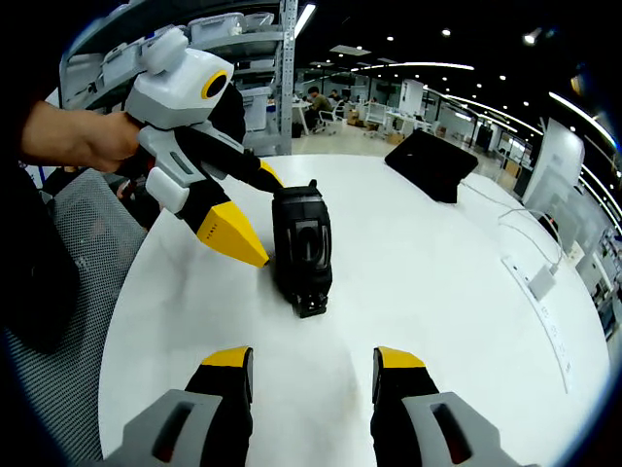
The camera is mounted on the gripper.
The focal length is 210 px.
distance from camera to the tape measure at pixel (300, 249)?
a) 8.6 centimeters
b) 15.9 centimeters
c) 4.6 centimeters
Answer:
b)
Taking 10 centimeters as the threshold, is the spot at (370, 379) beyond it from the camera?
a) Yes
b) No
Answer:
a)
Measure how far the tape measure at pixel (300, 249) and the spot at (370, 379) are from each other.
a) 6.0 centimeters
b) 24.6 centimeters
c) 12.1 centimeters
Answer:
c)
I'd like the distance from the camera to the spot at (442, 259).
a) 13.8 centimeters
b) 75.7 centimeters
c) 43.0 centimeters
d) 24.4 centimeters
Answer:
d)
